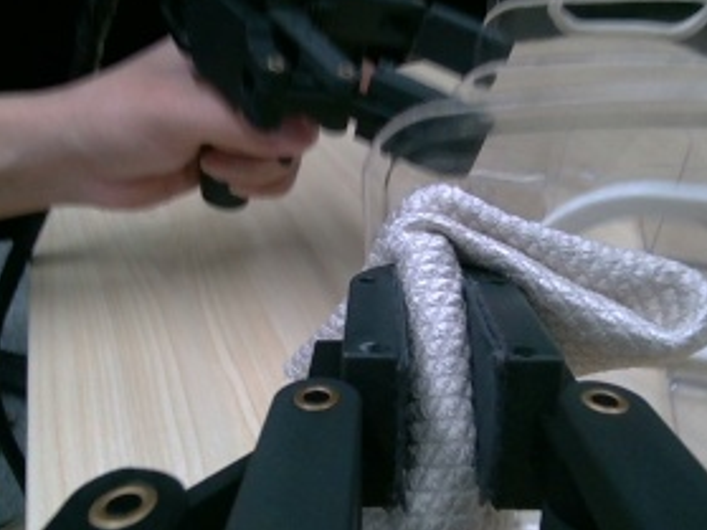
- Need depth of the spot at pixel (429, 214) from the camera.
a. 8.6 inches
b. 0.8 inches
c. 1.8 inches
d. 3.9 inches
- d.
- Could you estimate how far the folded white woven cloth near (573, 290) is from the camera?
a. 6.2 inches
b. 3.7 inches
c. 10.5 inches
- b.
- Which one is deeper in the image, the spot at pixel (211, 112) or the spot at pixel (244, 204)?
a. the spot at pixel (211, 112)
b. the spot at pixel (244, 204)
- b.
- Does the spot at pixel (69, 292) or the spot at pixel (416, 310) sit farther from the camera?
a. the spot at pixel (416, 310)
b. the spot at pixel (69, 292)
- b.
- how far away is the spot at pixel (26, 171) from the camera in this shot
a. 9.4 inches
b. 17.2 inches
- a.
- Estimate how far from the lens the spot at pixel (236, 308) is.
a. 19.7 inches
b. 10.7 inches
- b.
